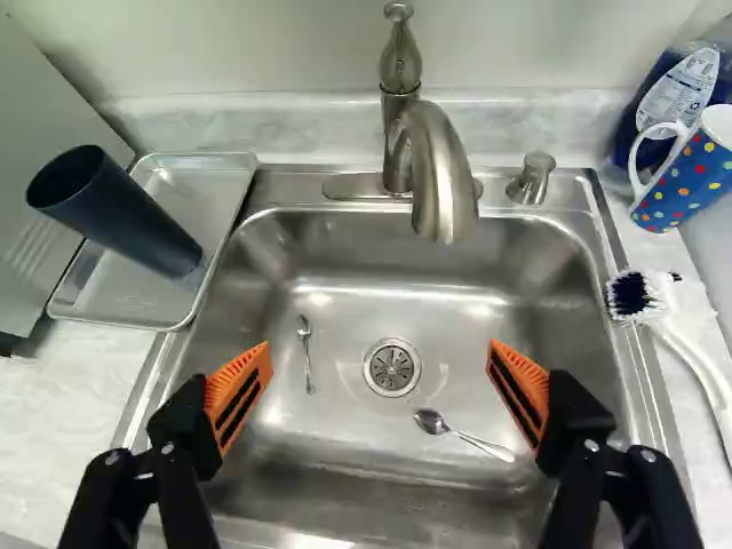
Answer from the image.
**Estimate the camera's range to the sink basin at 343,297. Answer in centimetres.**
It's 59.5 cm away.

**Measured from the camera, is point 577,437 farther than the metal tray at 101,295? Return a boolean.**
false

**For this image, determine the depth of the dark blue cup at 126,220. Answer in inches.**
Around 11.9 in.

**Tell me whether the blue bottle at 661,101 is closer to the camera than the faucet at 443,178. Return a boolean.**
false

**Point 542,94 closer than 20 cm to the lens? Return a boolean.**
false

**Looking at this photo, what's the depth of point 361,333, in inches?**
Maybe 22.4 in.

